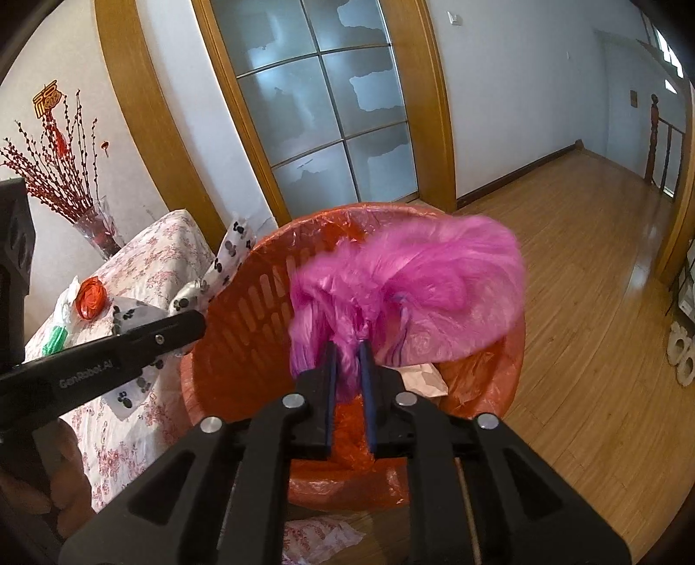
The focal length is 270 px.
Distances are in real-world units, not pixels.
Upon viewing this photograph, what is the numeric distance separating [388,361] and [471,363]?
13.9cm

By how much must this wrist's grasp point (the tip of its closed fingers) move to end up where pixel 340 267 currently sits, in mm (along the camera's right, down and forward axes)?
(-4, -45, 10)

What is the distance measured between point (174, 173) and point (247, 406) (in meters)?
0.911

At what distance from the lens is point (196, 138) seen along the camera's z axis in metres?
0.748

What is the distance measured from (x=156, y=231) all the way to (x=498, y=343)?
0.596 meters

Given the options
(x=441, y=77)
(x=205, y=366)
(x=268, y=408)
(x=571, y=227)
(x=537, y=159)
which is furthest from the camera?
(x=537, y=159)

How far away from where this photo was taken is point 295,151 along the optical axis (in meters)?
1.241

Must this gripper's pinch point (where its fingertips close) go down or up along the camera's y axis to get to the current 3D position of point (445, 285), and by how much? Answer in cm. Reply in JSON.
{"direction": "up", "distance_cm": 3.6}

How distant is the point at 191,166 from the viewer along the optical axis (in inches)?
30.76

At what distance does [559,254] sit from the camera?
3.603 feet

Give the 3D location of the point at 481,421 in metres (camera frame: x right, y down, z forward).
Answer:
(0.039, 0.040, 0.063)

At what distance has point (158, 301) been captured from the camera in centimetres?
25.4

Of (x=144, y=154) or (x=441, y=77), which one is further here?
(x=441, y=77)

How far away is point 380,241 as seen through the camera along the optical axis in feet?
0.519

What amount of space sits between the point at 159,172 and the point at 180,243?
62.9 cm

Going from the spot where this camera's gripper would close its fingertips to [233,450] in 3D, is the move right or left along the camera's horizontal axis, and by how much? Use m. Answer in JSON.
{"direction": "left", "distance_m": 0.034}

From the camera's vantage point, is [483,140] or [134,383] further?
[483,140]

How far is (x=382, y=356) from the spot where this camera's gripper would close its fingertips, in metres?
0.018

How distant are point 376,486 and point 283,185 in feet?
4.612

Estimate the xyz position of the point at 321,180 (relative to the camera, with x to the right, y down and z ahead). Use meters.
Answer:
(-0.132, -0.574, 1.398)

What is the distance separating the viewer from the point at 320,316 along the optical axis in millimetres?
129

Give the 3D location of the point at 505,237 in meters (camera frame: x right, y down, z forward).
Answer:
(0.098, -0.028, 0.140)

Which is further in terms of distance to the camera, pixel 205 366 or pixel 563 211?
pixel 563 211

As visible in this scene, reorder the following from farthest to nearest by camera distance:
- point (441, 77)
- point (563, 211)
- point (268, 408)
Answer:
1. point (563, 211)
2. point (441, 77)
3. point (268, 408)

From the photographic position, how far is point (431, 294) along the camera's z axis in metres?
0.131

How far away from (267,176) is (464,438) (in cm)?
105.2

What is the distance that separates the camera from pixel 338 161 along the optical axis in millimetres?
1374
